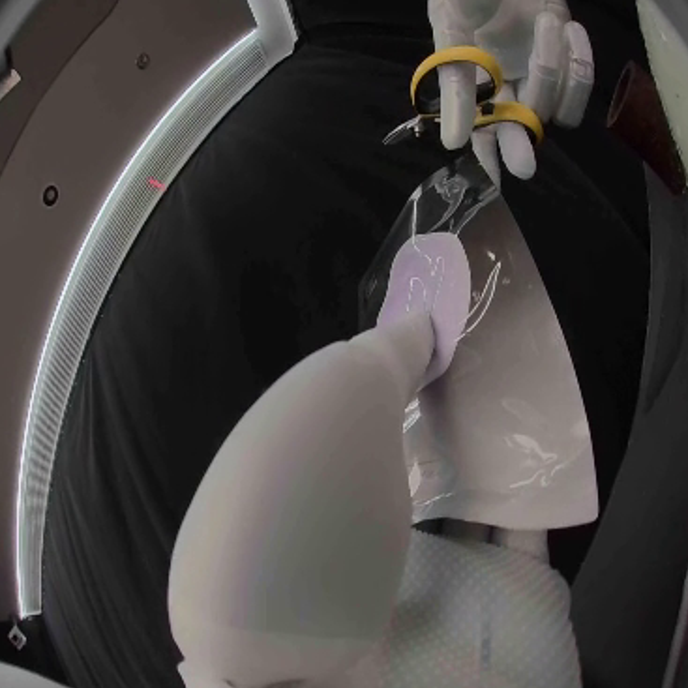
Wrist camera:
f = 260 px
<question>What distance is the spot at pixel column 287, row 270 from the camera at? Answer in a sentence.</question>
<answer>In camera coordinates, the spot at pixel column 287, row 270 has a depth of 0.60 m.</answer>
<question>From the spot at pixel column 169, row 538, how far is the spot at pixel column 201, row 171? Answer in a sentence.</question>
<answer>From the spot at pixel column 169, row 538 to the spot at pixel column 201, row 171 it is 1.01 m.</answer>
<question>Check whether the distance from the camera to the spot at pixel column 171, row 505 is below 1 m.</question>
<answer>yep</answer>
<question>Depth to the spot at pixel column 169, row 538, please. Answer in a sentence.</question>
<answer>The spot at pixel column 169, row 538 sits 0.50 m from the camera.</answer>
